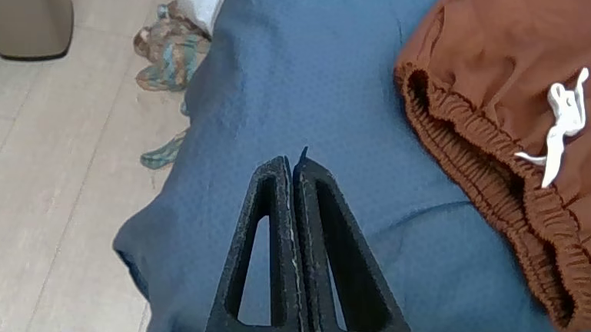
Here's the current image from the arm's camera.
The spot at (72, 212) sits 969 millimetres from the camera.
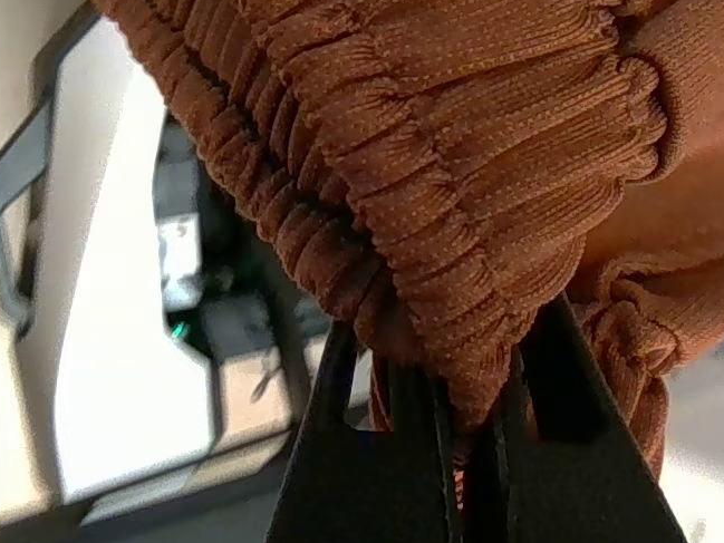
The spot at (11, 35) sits 775 millimetres from the camera.
